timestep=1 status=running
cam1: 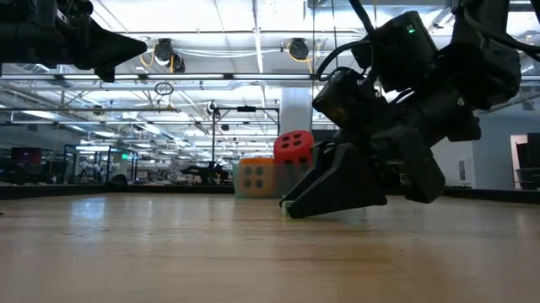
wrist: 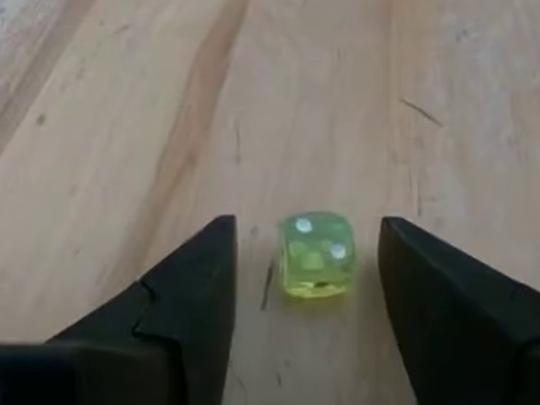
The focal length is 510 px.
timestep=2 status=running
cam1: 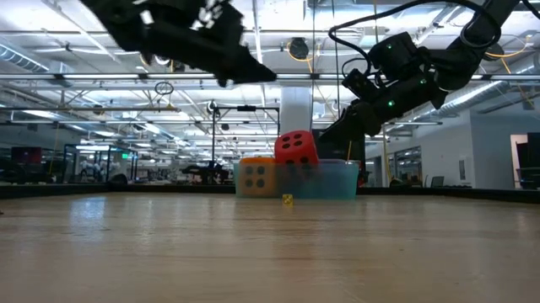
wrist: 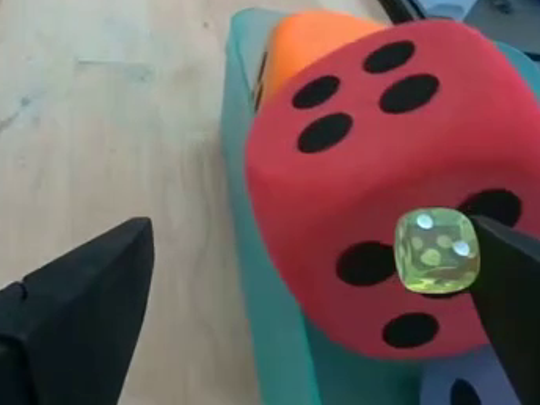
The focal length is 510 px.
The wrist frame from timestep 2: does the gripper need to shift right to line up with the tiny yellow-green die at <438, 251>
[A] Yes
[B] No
A
